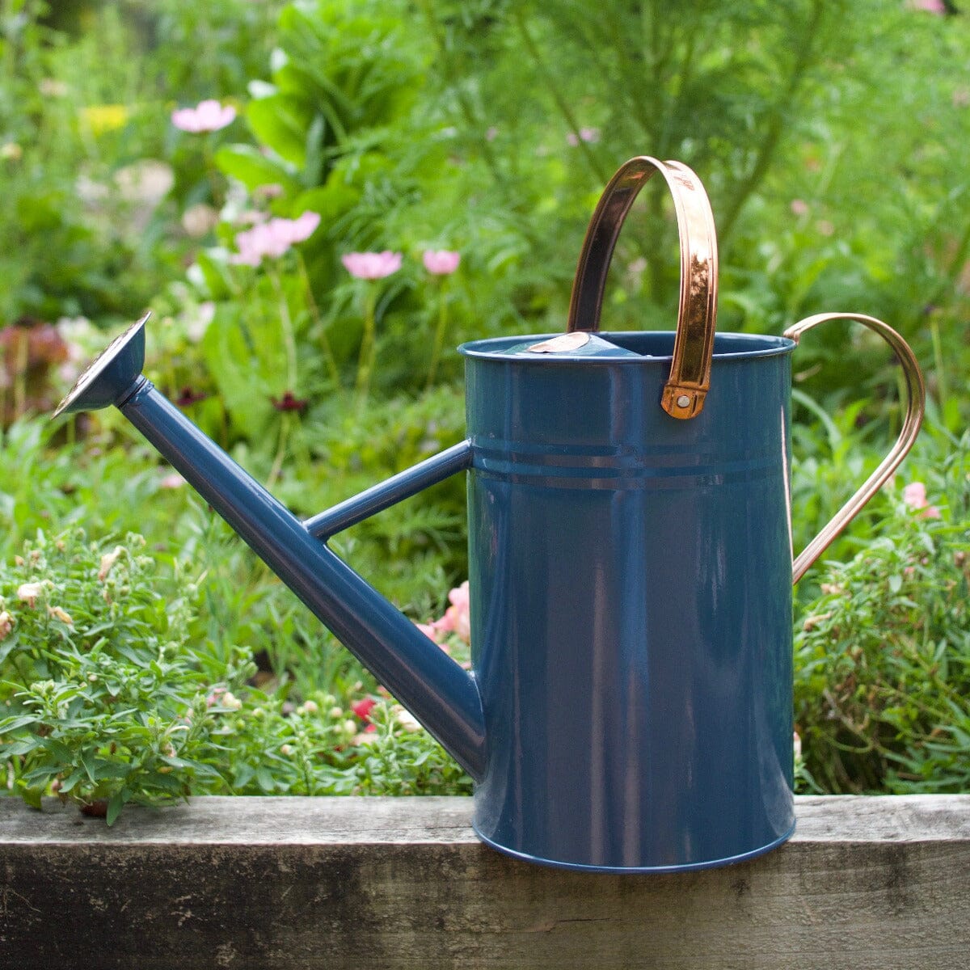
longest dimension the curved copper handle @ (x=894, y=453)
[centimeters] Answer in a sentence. The maximum extent of the curved copper handle @ (x=894, y=453) is roughly 13.5 cm.
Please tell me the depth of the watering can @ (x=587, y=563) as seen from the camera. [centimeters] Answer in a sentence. Measured from the camera, the watering can @ (x=587, y=563) is 74.7 cm away.
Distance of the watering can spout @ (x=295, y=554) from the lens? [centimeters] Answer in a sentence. In this image, the depth of the watering can spout @ (x=295, y=554) is roughly 77.0 cm.
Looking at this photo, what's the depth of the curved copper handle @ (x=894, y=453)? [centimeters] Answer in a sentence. The curved copper handle @ (x=894, y=453) sits 83.8 cm from the camera.
